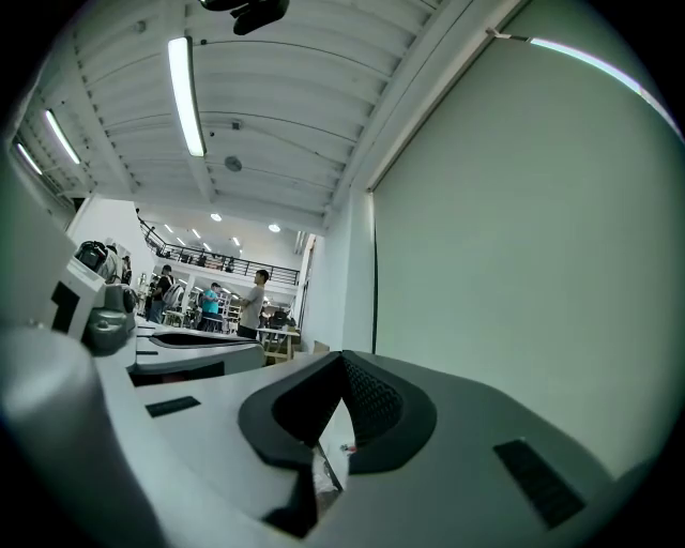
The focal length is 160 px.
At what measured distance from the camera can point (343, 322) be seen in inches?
45.70

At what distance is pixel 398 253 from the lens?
102.5cm

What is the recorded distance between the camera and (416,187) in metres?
0.925

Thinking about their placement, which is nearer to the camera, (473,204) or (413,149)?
(473,204)

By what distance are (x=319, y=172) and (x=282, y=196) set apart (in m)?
0.736

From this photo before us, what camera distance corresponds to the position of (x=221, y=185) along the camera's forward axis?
1.907 meters

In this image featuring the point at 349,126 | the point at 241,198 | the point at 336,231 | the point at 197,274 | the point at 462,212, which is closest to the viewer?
the point at 462,212

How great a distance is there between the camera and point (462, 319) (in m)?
0.513

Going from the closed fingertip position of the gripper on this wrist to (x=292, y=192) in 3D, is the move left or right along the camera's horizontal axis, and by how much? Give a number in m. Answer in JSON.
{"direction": "left", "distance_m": 0.650}

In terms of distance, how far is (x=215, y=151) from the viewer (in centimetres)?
138.1

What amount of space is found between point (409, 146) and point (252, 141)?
5.203 ft

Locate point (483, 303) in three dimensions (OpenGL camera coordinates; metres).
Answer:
(0.504, -0.120, -0.446)

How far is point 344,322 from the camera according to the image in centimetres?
115.2

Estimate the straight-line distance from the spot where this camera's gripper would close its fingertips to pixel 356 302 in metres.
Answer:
1.142

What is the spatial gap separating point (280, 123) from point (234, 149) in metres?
0.666

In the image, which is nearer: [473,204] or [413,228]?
[473,204]

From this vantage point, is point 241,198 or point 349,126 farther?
point 241,198

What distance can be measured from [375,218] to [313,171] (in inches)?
40.16

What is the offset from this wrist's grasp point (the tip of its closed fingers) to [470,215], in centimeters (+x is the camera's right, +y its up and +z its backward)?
(55.6, 27.8, -43.9)

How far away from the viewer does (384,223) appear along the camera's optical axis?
1.273m

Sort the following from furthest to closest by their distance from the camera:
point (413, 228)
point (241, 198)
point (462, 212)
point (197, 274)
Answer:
point (197, 274) > point (241, 198) > point (413, 228) > point (462, 212)

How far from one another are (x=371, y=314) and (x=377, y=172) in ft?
4.301

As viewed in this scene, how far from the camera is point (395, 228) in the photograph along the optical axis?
1.109 meters

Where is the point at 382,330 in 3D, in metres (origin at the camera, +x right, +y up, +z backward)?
(0.295, -0.414, -1.034)

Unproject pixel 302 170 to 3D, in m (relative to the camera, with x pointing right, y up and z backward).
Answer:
(-0.450, 1.205, -1.761)

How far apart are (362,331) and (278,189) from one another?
2100 millimetres

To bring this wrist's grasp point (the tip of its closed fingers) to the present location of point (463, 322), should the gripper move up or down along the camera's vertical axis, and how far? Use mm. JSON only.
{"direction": "down", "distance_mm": 150}
